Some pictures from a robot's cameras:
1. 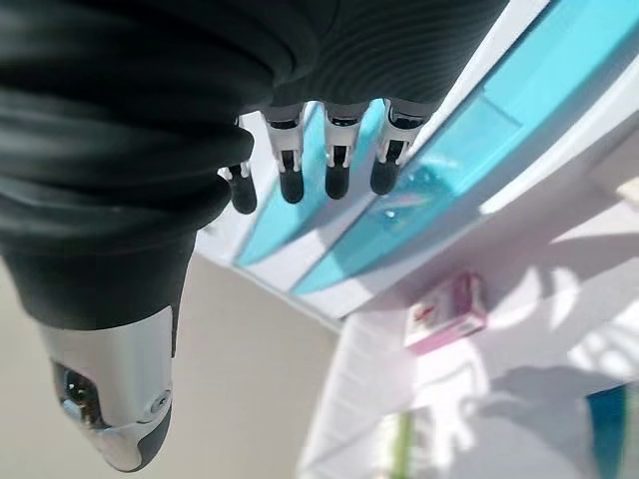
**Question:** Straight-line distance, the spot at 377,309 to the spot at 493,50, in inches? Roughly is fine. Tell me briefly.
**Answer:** 11 inches

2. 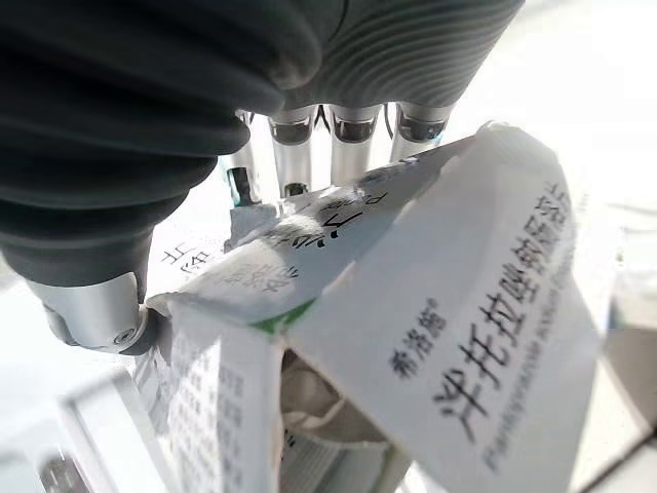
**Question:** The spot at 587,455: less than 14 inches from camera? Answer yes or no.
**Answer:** no

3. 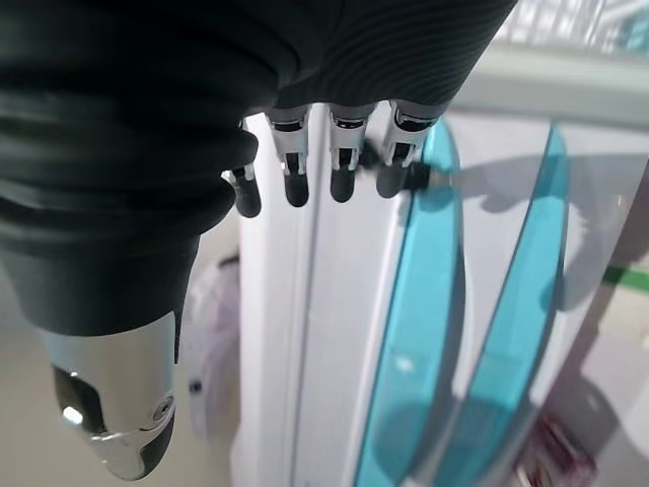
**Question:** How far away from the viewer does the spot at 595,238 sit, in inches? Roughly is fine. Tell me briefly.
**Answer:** It's roughly 8 inches from the lens.

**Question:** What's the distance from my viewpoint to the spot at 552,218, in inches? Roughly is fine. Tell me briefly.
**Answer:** Roughly 8 inches from the viewpoint.

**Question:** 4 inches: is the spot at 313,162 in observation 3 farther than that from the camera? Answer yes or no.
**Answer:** yes

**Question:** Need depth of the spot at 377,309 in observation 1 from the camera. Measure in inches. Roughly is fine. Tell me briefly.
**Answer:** About 14 inches from the camera.

